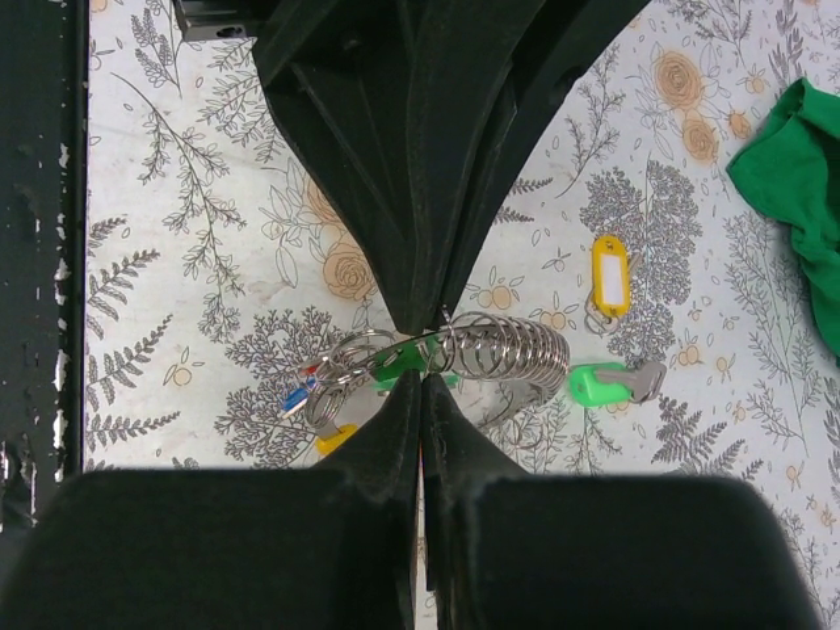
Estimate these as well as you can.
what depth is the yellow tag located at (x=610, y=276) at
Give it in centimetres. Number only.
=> 29.2
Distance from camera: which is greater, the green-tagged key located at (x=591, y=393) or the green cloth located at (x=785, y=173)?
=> green cloth
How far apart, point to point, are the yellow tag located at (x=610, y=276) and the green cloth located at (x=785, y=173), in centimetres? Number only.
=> 15.4
